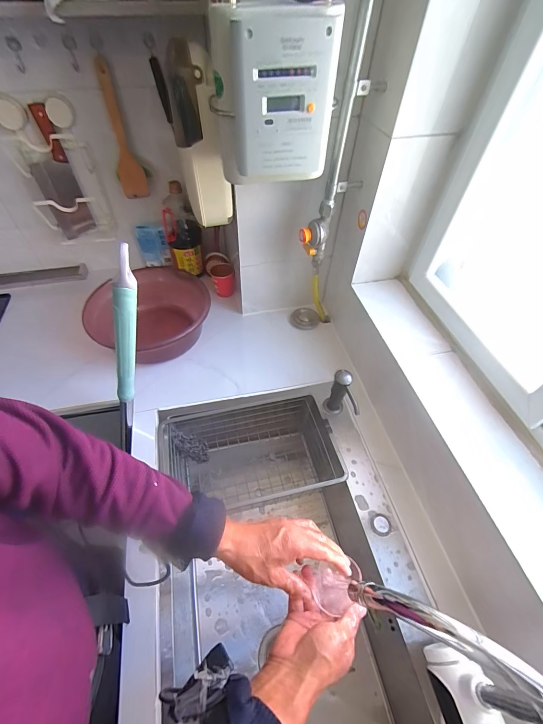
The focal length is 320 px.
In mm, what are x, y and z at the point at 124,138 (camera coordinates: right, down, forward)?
(-405, -609, 877)

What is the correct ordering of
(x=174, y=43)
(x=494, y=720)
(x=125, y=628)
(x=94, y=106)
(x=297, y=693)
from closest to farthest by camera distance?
1. (x=297, y=693)
2. (x=494, y=720)
3. (x=125, y=628)
4. (x=174, y=43)
5. (x=94, y=106)

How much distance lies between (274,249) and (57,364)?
33.60 inches

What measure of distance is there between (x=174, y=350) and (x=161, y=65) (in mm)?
696

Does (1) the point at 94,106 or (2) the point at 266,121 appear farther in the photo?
(1) the point at 94,106

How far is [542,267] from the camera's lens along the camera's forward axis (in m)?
0.732

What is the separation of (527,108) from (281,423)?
29.48 inches

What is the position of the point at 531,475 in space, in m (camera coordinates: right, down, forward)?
(0.417, 0.185, 0.518)

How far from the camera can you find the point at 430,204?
2.305ft

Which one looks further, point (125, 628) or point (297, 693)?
point (125, 628)

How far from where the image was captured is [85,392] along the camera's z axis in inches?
43.87

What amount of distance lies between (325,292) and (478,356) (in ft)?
1.490

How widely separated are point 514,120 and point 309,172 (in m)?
0.355

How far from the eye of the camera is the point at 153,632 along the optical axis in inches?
18.80

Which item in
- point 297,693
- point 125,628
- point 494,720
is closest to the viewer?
point 297,693

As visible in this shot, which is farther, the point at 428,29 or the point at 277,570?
the point at 428,29

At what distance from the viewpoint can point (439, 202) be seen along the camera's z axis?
689mm

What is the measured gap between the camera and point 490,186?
0.628 meters

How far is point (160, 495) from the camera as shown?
36.7cm

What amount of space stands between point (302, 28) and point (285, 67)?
1.58 inches

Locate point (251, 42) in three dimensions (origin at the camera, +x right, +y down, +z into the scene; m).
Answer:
(-0.025, -0.387, 0.399)

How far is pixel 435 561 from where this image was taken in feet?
1.756

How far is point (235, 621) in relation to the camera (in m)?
0.667
